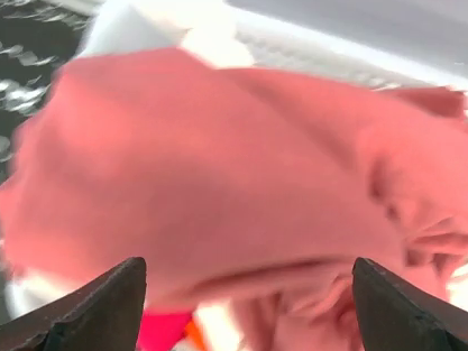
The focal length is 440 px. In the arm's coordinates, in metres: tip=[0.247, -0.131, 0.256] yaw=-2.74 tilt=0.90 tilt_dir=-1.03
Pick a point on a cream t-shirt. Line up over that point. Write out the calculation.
Cream t-shirt: pixel (164, 1)
Where the gripper would land: (265, 260)
Offset right in the picture ≈ -0.078 m
Offset up in the picture ≈ 0.162 m
Picture right, in the arm's axes = (cos(yaw), sin(yaw)) = (cos(-2.74), sin(-2.74)) = (-0.920, -0.391)
Picture up, in the arm's axes = (-sin(yaw), cos(yaw)) = (0.391, -0.920)
Move = offset right * picture right + offset up * picture up = -0.078 * (-0.920, -0.391) + 0.162 * (0.391, -0.920) = (0.135, -0.119) m
New position = tip + move = (0.247, -0.131) + (0.135, -0.119) = (0.382, -0.250) m
Length of the move = sqrt(0.135^2 + (-0.119)^2) = 0.180 m
Lined up to begin with (within 0.02 m)? 0.180 >= 0.02, so no
